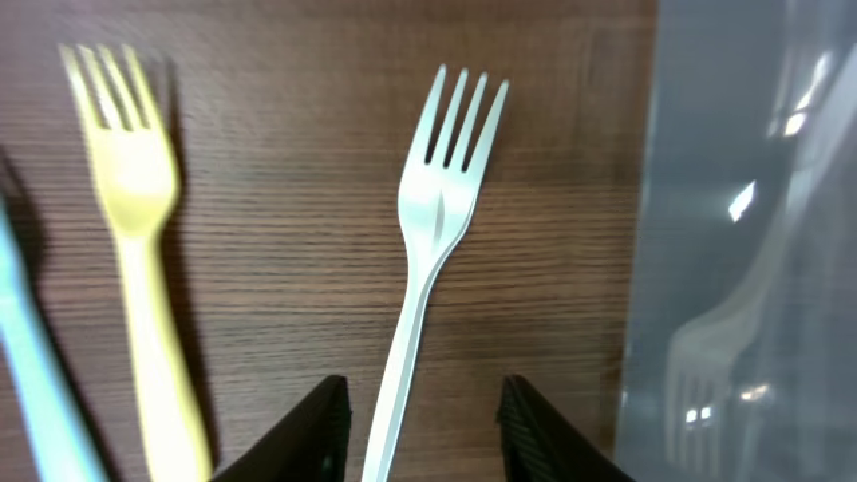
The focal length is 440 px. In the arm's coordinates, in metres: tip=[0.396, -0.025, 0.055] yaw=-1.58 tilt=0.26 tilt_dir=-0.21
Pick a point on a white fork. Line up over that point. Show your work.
White fork: at (435, 255)
Where the gripper would land: (417, 299)
Gap right in the image ≈ 0.006 m
Gap up in the image ≈ 0.017 m
Image right, in the arm's axes = (cos(yaw), sin(yaw)) = (cos(-1.58), sin(-1.58)) = (-0.009, -1.000)
Image up, in the arm's axes = (-sin(yaw), cos(yaw)) = (1.000, -0.009)
Move = gap right · image right + gap up · image up = 0.006 · (-0.009, -1.000) + 0.017 · (1.000, -0.009) = (0.017, -0.006) m
New position = tip + move = (0.396, -0.025) + (0.017, -0.006) = (0.413, -0.031) m
Distance to move = √(0.017² + (-0.006)²) = 0.018 m
Already lined up (within 0.02 m)? 0.018 < 0.02, so yes
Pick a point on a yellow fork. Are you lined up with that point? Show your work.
Yellow fork: at (134, 268)
Where the gripper would land: (417, 299)
Gap right in the image ≈ -0.094 m
Gap up in the image ≈ 0.014 m
Image right, in the arm's axes = (cos(yaw), sin(yaw)) = (cos(-1.58), sin(-1.58)) = (-0.009, -1.000)
Image up, in the arm's axes = (-sin(yaw), cos(yaw)) = (1.000, -0.009)
Move = gap right · image right + gap up · image up = -0.094 · (-0.009, -1.000) + 0.014 · (1.000, -0.009) = (0.015, 0.094) m
New position = tip + move = (0.396, -0.025) + (0.015, 0.094) = (0.411, 0.069) m
Distance to move = √(0.015² + 0.094²) = 0.095 m
Lined up (within 0.02 m)? 0.095 ≥ 0.02, so no
